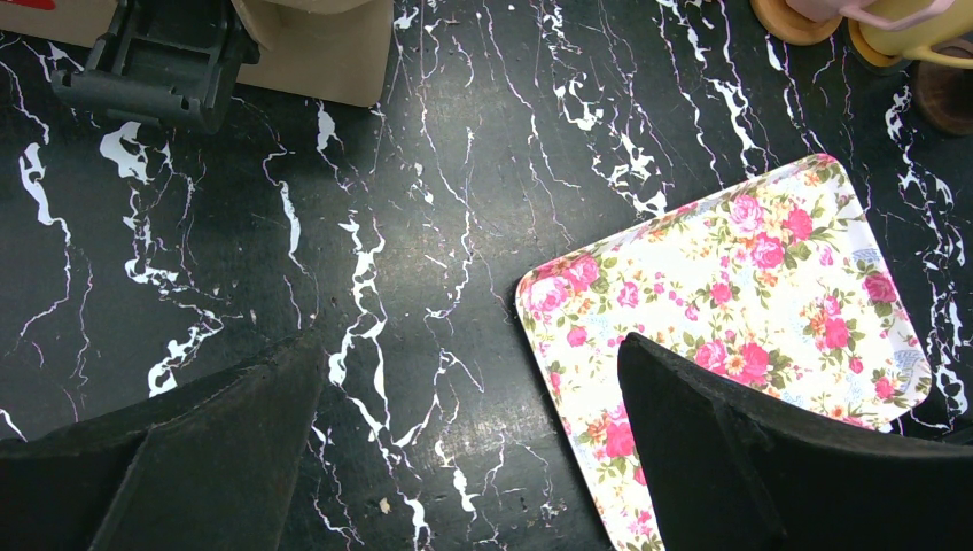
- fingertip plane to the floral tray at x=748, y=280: 16.3cm.
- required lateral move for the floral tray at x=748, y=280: Right.
